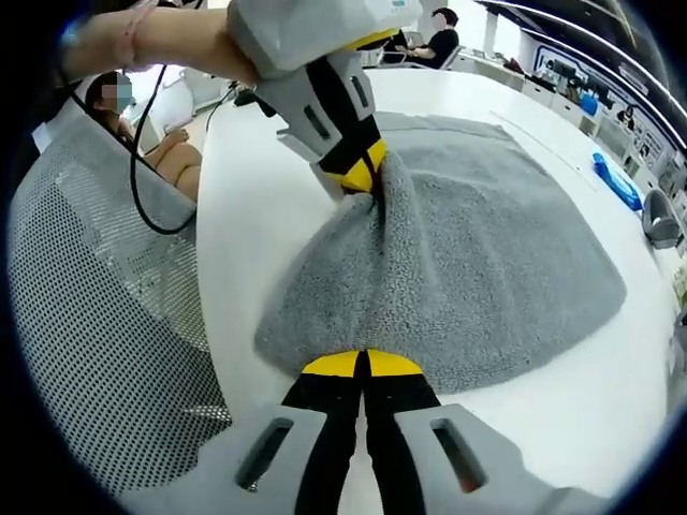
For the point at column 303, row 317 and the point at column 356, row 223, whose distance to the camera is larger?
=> the point at column 356, row 223
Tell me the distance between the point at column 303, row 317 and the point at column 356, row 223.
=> 7.8 cm
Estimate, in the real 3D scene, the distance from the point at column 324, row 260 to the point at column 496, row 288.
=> 12.2 cm
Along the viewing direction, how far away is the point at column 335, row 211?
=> 18.3 cm
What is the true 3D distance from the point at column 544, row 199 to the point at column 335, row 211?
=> 24.3 cm
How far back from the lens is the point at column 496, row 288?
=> 13.5 cm
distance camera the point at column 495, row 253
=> 15.2 cm
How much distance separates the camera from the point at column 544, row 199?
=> 19.6 cm
